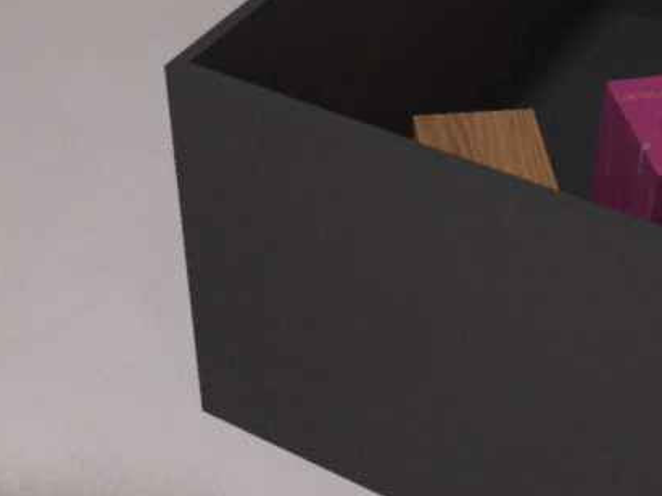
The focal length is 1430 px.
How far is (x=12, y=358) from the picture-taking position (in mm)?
615

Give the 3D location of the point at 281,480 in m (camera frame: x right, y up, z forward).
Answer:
(-0.020, -0.091, 0.561)

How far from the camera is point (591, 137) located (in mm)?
724

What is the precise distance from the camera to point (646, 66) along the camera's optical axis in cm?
77.1

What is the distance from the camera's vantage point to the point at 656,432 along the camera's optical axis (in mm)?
452

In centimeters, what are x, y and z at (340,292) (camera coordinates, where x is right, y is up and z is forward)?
(0.3, -1.5, 49.7)

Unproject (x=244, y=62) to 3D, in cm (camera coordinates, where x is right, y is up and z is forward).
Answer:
(-3.1, 6.7, 51.1)

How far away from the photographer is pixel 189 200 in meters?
0.514

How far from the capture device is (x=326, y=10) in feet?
1.809

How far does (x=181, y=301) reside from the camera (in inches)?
25.21

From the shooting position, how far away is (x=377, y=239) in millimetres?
471

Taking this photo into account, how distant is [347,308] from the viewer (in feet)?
1.641
